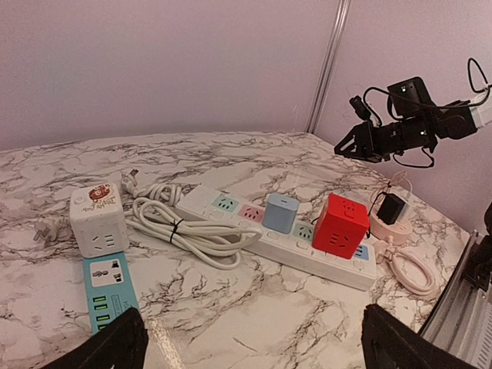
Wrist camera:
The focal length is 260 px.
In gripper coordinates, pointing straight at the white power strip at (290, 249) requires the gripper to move down.
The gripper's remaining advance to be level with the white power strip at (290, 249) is 20.4 centimeters.
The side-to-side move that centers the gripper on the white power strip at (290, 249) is 5.0 centimeters to the right.
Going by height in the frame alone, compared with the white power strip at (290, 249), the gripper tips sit lower.
